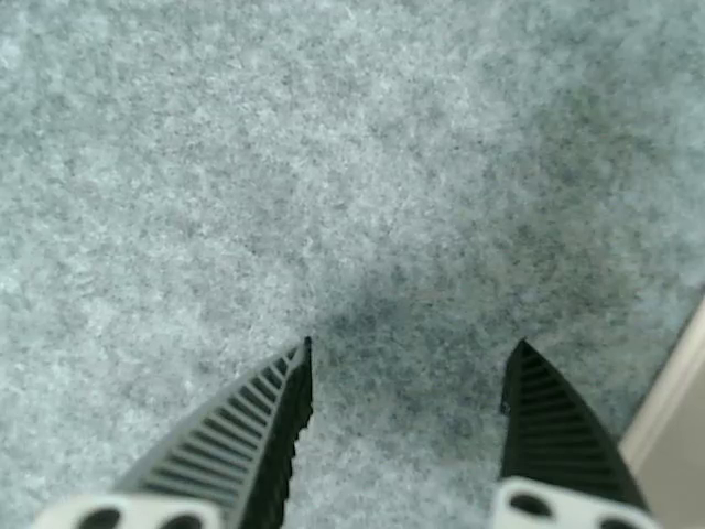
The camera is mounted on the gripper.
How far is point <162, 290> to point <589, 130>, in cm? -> Roughly 12.3 cm.
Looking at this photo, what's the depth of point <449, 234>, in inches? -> About 5.4 in from the camera.
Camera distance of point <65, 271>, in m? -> It's about 0.143 m away.
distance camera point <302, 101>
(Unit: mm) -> 129 mm.
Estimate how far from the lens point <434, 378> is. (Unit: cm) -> Estimated at 14.7 cm.
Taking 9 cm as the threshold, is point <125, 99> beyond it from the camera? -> Yes
